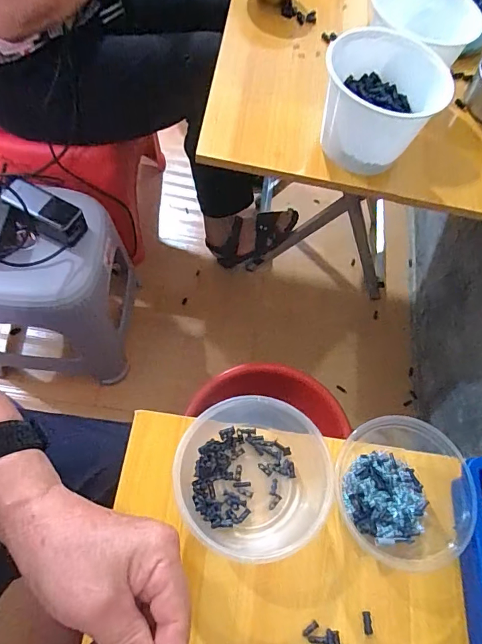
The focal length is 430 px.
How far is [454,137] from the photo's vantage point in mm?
778

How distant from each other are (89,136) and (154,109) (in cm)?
14.0

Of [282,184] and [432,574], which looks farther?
[282,184]

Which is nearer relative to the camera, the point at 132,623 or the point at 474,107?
the point at 132,623

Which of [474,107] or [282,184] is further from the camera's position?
[282,184]

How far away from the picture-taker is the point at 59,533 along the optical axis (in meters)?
0.229

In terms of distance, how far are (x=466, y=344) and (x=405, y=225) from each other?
47.9cm

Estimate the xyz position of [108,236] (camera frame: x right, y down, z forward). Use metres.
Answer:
(-0.244, -0.153, 0.823)

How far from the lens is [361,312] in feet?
3.894

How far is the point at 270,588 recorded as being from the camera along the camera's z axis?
382 millimetres

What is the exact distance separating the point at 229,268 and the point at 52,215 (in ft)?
1.655

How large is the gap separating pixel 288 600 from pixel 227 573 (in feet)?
0.203

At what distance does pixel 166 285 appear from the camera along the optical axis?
1151 mm

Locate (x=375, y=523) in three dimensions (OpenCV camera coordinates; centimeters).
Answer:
(13.5, 20.2, 40.7)

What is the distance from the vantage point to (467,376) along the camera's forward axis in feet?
2.880

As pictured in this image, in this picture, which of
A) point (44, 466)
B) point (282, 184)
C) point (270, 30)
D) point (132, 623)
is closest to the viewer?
point (132, 623)

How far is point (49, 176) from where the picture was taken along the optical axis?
0.923 m

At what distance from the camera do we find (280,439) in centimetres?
44.4

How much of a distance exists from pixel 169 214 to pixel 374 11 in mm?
710

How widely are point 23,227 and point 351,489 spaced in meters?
0.699

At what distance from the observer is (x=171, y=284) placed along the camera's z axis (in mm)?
1154

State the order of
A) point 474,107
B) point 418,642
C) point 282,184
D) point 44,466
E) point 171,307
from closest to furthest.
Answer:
point 44,466
point 418,642
point 474,107
point 171,307
point 282,184

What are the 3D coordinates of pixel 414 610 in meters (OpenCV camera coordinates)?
(0.167, 0.277, 0.382)
